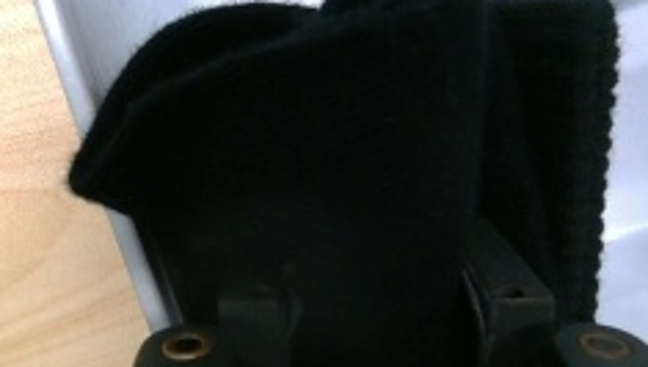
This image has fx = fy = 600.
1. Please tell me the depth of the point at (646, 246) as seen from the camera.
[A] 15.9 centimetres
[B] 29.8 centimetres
[A]
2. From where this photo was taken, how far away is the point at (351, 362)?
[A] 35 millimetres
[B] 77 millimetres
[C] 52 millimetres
[B]
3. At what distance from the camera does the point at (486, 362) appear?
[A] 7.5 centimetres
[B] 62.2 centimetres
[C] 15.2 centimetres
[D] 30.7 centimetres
[A]
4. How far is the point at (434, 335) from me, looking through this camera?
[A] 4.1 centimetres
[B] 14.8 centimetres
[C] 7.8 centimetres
[C]
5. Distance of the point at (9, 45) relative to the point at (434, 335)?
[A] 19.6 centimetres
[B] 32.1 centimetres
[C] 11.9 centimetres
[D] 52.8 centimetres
[C]
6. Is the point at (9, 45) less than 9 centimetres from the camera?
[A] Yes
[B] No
[B]
